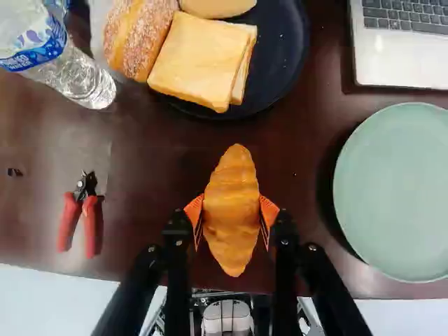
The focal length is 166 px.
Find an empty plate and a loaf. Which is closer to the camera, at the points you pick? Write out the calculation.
Empty plate: pixel (398, 189), depth ≈ 23.4 cm
Loaf: pixel (137, 38), depth ≈ 18.9 cm
Depths: 18.9 < 23.4
Closer to the camera: loaf
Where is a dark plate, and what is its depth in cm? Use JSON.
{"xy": [283, 63], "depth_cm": 24.6}
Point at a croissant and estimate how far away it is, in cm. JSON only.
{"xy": [232, 202], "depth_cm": 15.5}
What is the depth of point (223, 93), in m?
0.21
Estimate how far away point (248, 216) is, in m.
0.16
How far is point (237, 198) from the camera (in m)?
0.16
